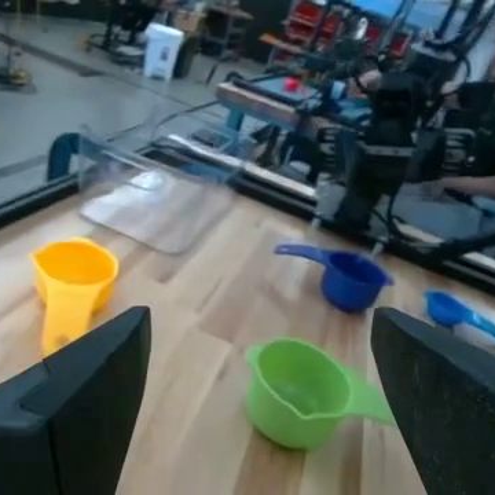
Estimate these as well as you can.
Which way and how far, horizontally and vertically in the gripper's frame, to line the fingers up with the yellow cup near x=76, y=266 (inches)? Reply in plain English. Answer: To center the yellow cup near x=76, y=266 on the tool axis, the gripper moves 6.1 inches to the left and 4.0 inches down.
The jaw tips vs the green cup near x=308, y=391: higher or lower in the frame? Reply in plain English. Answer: In the frame, the jaw tips appear higher than the green cup near x=308, y=391.
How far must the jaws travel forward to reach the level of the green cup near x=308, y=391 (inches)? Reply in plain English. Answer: The green cup near x=308, y=391 lies ahead of the gripper tips, along the gripper axis, by 8.6 inches.
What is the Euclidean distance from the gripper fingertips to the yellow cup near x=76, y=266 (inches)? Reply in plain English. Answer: The yellow cup near x=76, y=266 sits 13.7 inches from the gripper's fingertips.
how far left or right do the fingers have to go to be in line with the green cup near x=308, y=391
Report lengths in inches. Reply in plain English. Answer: I need to move sideways to line up with the green cup near x=308, y=391, and the move is 2.3 inches to the right.
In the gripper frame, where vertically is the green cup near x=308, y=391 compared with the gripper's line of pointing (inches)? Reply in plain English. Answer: The up/down offset of the green cup near x=308, y=391 from the tool axis, in the end effector's frame, is 7.3 inches down.
